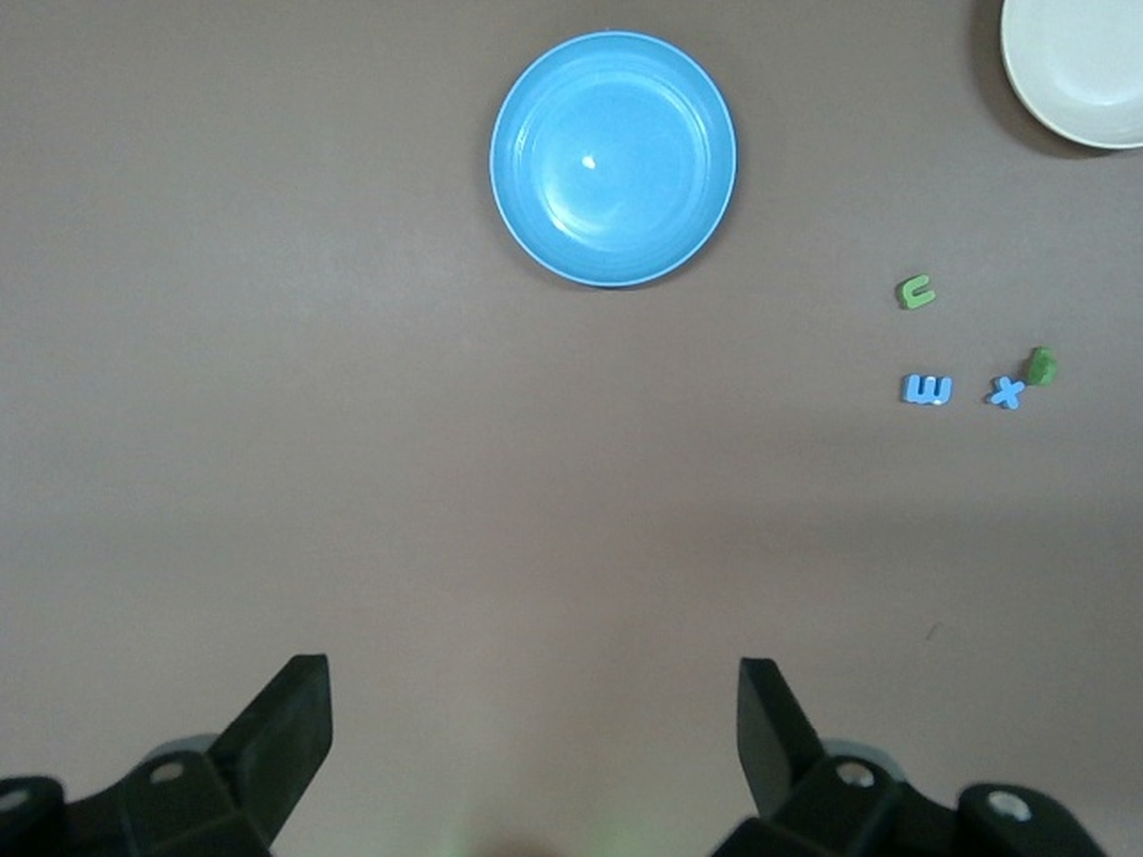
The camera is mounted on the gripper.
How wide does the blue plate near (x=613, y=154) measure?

About 198 mm

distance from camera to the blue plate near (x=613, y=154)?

About 577 mm

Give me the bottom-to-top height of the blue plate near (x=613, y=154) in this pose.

About 20 mm

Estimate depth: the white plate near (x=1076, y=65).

About 551 mm

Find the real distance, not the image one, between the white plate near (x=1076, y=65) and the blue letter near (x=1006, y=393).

About 265 mm

